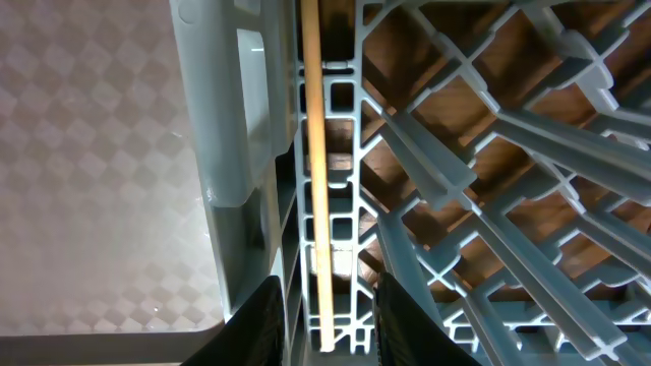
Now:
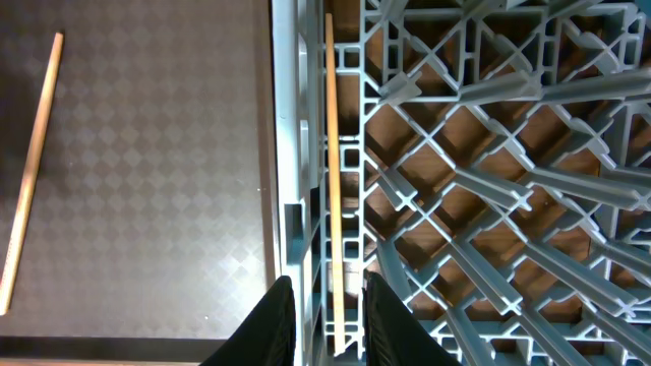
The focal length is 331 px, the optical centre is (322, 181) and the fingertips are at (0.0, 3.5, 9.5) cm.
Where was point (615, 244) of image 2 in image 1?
out of view
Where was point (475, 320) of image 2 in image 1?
[495, 302]
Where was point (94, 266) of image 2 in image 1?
out of view
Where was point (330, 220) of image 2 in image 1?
[310, 190]
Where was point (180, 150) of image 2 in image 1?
[76, 89]
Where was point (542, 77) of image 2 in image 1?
out of view
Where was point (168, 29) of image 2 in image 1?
out of view
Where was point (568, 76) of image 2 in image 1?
out of view
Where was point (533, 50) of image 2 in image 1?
out of view
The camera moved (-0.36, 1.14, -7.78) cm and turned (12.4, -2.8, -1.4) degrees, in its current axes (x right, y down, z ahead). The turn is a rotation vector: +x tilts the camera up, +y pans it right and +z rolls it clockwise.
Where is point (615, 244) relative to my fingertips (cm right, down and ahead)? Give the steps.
Same point in image 1: out of view, so can't triangulate
Depth ≈ 22.9 cm
Right of the camera ≈ 20.6 cm
Down from the camera ≈ 4.4 cm
From the fingertips = (right, down, depth) − fingertips = (20.6, 4.4, 22.9) − (0.0, 3.5, 9.5) = (20.6, 0.9, 13.4) cm
Between the fingers? no
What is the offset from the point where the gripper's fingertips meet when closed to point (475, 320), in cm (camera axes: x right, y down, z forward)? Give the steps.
Same point in image 1: (495, 302)
Lens distortion: small
With the camera's turn undone = (495, 302) rotated by (-12.4, 2.8, 1.4) degrees = (534, 402)
Shift in y = 402 − 320 = 82 px
Pixels from centre = 402 − 181 = 221 px
Depth = (focal length × move down − pixels from centre × move ahead) / shift = (331 × 1.14 − 221 × (-7.78)) / 82 = (377.34 − (-1719.38)) / 82 = 2096.72 / 82 = 25.6 cm
Right of the camera ≈ 12.0 cm
Down from the camera ≈ 10.9 cm
From the fingertips = (right, down, depth) − fingertips = (12.0, 10.9, 25.6) − (0.0, 3.5, 9.5) = (12.0, 7.4, 16.1) cm
Between the fingers? no
